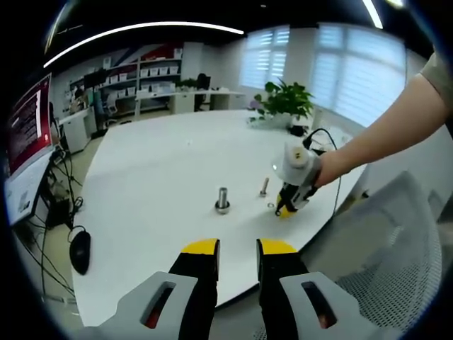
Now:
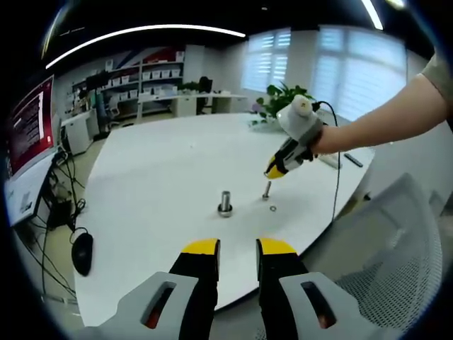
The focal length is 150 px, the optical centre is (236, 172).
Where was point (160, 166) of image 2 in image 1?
[158, 163]
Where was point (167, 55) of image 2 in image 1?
[165, 52]
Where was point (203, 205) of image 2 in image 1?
[201, 202]
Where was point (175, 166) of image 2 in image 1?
[173, 163]
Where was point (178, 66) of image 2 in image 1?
[176, 64]
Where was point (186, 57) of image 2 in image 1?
[184, 54]
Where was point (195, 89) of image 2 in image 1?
[193, 86]
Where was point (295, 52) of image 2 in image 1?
[294, 50]
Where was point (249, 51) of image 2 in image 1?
[247, 48]
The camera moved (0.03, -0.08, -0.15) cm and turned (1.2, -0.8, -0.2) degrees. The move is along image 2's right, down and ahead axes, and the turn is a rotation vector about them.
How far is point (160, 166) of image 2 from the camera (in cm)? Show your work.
In image 1: (158, 163)
Lens distortion: too large to triangulate
Depth ≈ 50.1 cm
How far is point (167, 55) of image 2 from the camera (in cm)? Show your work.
In image 1: (165, 52)
Lens distortion: too large to triangulate
Depth ≈ 361.0 cm
